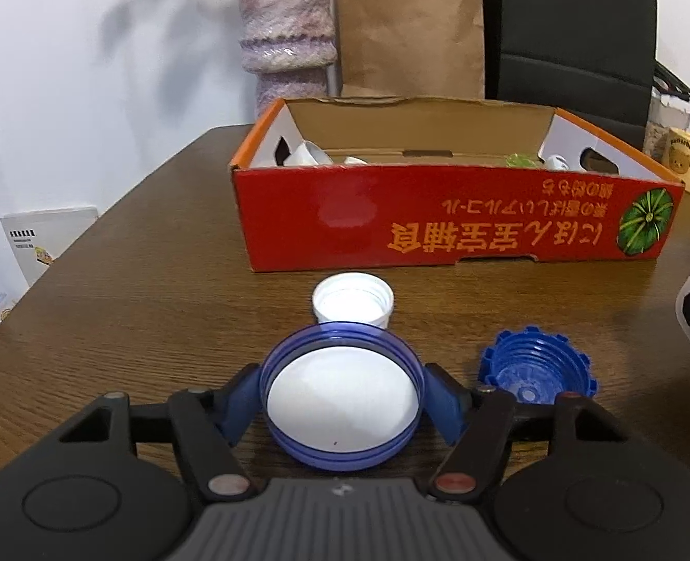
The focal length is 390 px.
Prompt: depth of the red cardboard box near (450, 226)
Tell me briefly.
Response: 22.4 centimeters or so.

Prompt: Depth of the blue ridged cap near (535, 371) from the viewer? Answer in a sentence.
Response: It's 16.0 centimeters away.

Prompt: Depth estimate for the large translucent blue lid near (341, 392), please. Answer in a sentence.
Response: It's about 14.8 centimeters away.

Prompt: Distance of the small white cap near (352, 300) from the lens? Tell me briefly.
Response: Somewhere near 19.6 centimeters.

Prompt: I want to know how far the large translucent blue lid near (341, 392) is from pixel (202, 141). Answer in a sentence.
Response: That's roughly 49.3 centimeters.

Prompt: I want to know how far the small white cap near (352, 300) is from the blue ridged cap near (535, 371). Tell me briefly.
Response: Roughly 9.7 centimeters in a straight line.

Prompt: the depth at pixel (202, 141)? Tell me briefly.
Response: 51.9 centimeters, roughly.

